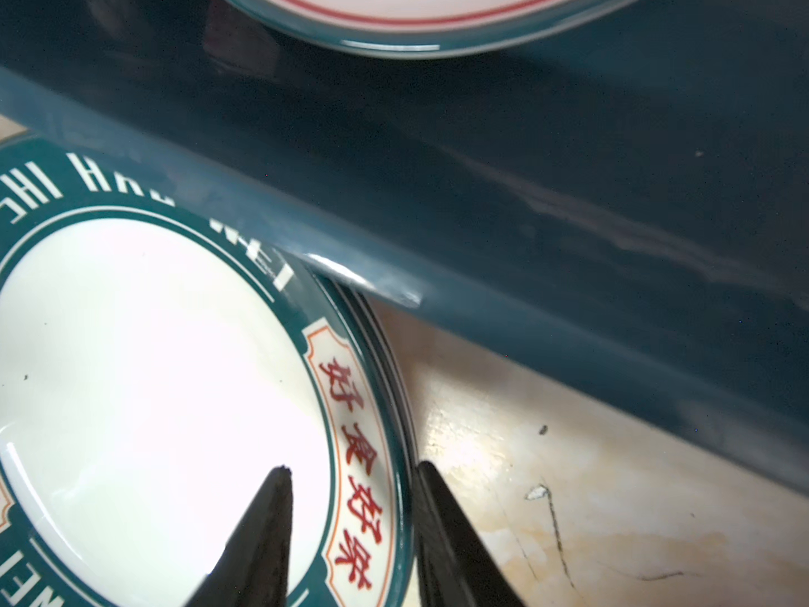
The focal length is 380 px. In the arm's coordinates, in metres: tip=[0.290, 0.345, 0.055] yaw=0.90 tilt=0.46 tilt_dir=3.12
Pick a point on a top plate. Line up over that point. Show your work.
Top plate: at (422, 4)
Where the gripper would land: (357, 460)
Gap right in the image: about 0.017 m
Gap up in the image: about 0.106 m
Image right, in the arm's axes = (cos(yaw), sin(yaw)) = (cos(0.90), sin(0.90)) = (0.622, 0.783)
Image up, in the arm's axes = (-sin(yaw), cos(yaw)) = (-0.783, 0.622)
Move = gap right * image right + gap up * image up = 0.017 * (0.622, 0.783) + 0.106 * (-0.783, 0.622) = (-0.072, 0.079) m
Goal = tip + move = (0.290, 0.345) + (-0.072, 0.079) = (0.218, 0.424) m
Length of the move = sqrt((-0.072)^2 + 0.079^2) = 0.107 m
Lined up already (within 0.02 m)? 0.107 >= 0.02, so no
